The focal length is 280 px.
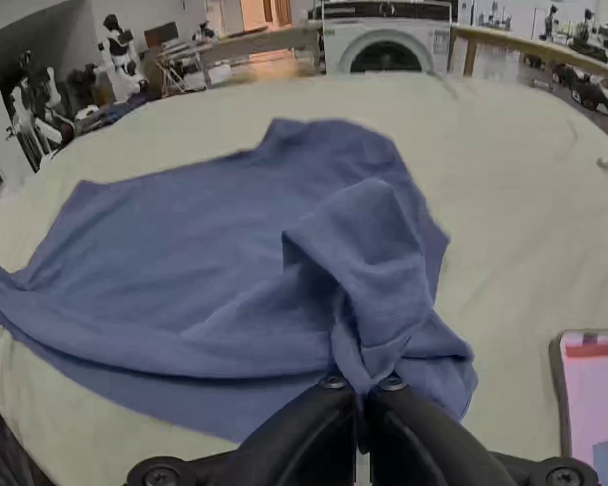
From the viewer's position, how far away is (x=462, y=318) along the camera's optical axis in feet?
0.66

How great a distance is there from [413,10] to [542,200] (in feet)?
3.78

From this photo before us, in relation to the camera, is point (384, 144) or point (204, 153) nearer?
point (384, 144)

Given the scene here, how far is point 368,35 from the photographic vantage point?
3.382ft

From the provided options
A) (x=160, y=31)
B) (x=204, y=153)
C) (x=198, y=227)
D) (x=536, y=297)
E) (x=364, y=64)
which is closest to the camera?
(x=536, y=297)

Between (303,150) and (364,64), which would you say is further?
(364,64)

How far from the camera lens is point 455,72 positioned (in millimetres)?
1054

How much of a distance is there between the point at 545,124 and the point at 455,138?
0.986 feet

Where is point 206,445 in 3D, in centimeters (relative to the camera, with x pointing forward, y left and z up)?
(17.0, 8.0, -14.7)

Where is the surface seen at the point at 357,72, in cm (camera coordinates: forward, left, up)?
(120.0, -22.8, 83.8)

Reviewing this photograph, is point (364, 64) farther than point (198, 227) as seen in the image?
Yes

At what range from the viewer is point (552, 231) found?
0.24m

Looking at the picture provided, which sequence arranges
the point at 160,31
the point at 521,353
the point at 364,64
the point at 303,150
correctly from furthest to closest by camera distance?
the point at 160,31 → the point at 364,64 → the point at 303,150 → the point at 521,353

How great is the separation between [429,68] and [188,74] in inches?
139.59

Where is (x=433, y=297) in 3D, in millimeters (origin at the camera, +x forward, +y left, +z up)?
(219, -109, -47)

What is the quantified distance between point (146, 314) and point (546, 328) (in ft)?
1.24

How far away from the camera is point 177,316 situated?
0.825 feet

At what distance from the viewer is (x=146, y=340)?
23.0cm

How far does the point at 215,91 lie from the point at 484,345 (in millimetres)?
1095

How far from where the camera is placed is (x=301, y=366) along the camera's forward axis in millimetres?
170

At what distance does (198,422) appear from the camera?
7.05 inches

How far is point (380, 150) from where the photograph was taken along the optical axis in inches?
14.09

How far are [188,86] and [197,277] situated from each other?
163.60 inches
